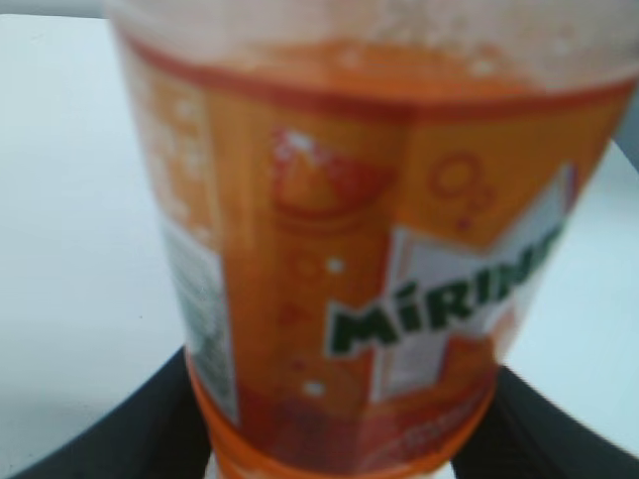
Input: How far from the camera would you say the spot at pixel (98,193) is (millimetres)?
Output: Around 276 millimeters.
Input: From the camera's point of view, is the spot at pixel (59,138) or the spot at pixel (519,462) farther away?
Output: The spot at pixel (59,138).
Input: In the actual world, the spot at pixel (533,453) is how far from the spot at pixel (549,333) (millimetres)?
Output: Around 164 millimeters.
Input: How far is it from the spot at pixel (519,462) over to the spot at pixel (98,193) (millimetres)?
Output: Around 258 millimeters.
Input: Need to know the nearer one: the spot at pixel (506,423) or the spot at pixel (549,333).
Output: The spot at pixel (506,423).
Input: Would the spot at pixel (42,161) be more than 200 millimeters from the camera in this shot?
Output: Yes.
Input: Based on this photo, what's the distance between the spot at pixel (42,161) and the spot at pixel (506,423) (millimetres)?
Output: Around 297 millimeters.
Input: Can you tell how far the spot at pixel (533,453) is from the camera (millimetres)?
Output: Around 74 millimeters.
